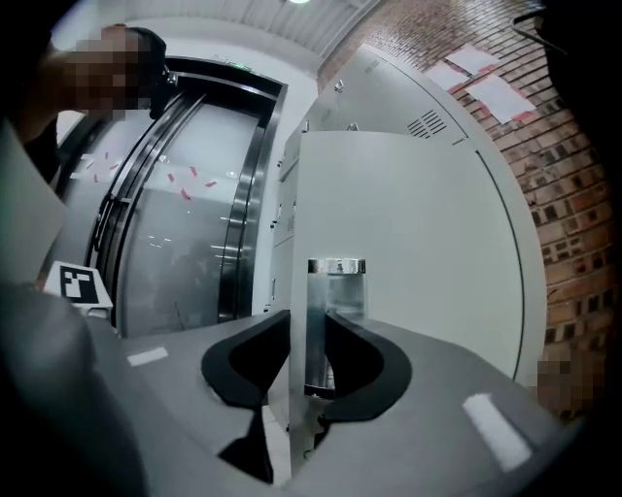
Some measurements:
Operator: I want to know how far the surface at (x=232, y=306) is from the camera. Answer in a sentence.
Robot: The depth is 30.6 inches.
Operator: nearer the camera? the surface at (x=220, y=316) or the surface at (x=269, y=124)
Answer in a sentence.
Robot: The surface at (x=220, y=316) is the nearer one.
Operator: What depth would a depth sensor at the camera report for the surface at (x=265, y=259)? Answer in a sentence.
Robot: The surface at (x=265, y=259) sits about 30.7 inches away.
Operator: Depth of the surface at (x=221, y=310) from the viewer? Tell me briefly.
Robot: Estimated at 29.5 inches.
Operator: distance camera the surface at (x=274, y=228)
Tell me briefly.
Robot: Around 32.4 inches.
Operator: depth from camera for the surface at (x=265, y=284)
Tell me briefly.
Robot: Roughly 29.4 inches from the viewpoint.
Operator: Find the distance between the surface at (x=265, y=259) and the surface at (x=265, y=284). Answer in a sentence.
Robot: It's about 5.4 inches.
